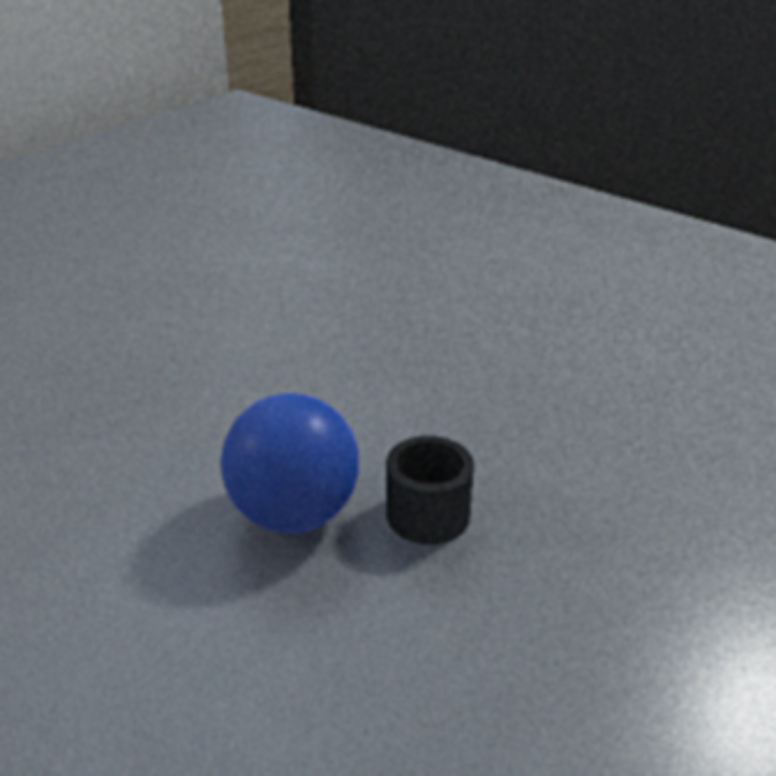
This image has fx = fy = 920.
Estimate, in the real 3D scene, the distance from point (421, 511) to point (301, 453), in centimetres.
5.5
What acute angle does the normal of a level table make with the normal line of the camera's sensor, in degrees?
55
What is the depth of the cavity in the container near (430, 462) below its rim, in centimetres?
2.4
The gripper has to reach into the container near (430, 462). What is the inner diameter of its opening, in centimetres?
2.7
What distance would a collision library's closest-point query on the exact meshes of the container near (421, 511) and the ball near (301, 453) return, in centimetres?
1.1
